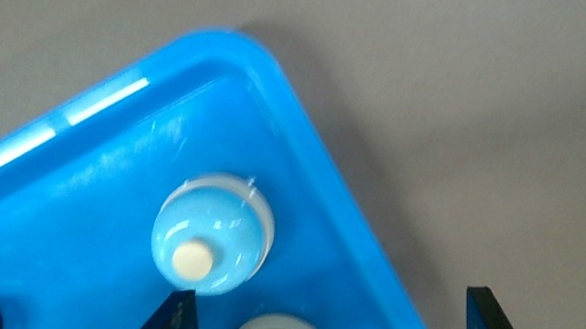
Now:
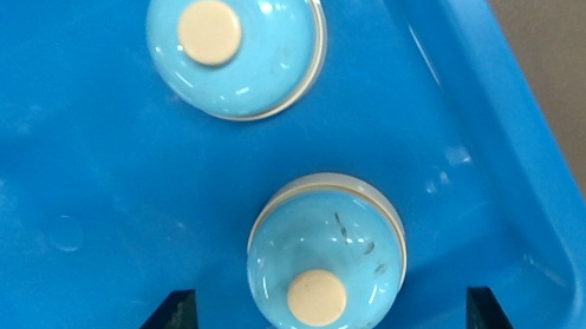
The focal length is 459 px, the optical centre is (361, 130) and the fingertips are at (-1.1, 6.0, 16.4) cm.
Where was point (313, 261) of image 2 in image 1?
out of view
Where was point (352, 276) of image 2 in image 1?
out of view
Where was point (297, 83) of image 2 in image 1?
[253, 268]
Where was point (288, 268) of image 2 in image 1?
out of view
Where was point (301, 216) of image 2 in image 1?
out of view
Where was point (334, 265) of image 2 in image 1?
out of view
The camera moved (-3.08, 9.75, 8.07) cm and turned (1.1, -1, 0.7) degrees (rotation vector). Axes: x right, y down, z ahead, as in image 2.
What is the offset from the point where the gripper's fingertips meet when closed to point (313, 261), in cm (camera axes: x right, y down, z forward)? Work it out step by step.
In image 1: out of view, so can't triangulate
Depth by eye ≈ 15.7 cm
Right of the camera = (x - centre x) * depth / focal length = (313 - 361) * 15.7 / 459 = -1.6 cm
Down from the camera = (y - centre y) * depth / focal length = (261 - 130) * 15.7 / 459 = 4.5 cm
Offset = (right, down, depth) - fingertips = (-1.6, 4.5, 15.7) - (-1.1, 6.0, 16.4) = (-0.5, -1.5, -0.7) cm
Between the fingers? maybe
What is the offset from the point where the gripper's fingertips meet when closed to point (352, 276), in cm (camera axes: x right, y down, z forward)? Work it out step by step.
In image 1: out of view, so can't triangulate
Depth by eye ≈ 15.8 cm
Right of the camera = (x - centre x) * depth / focal length = (352 - 361) * 15.8 / 459 = -0.3 cm
Down from the camera = (y - centre y) * depth / focal length = (276 - 130) * 15.8 / 459 = 5.0 cm
Offset = (right, down, depth) - fingertips = (-0.3, 5.0, 15.8) - (-1.1, 6.0, 16.4) = (0.8, -1.0, -0.6) cm
Between the fingers? yes
